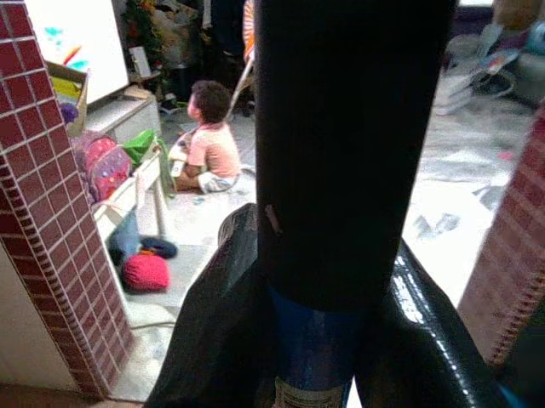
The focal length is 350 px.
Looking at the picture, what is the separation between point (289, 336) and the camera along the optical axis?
2.53 inches

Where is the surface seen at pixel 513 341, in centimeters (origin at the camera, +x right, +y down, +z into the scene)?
(46.3, 27.2, 66.3)

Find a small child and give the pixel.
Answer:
(208, 135)

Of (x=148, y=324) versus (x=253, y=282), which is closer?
(x=253, y=282)

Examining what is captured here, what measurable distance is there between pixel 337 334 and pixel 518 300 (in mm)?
750

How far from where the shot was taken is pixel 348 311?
60 millimetres

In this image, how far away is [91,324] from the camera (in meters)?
0.803

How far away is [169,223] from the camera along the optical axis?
138.1 centimetres

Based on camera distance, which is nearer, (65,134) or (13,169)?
(13,169)

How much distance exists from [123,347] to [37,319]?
0.913 feet

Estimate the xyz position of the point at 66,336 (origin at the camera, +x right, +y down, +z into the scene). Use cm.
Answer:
(-44.5, 29.8, 75.3)

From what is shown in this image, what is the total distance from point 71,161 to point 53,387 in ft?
2.027

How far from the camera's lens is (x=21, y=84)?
577 mm

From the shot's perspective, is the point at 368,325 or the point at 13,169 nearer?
the point at 368,325

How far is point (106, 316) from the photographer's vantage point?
86.2 cm

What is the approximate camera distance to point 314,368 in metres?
0.067

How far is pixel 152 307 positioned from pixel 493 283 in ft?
3.191

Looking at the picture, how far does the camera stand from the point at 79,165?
89.8 centimetres
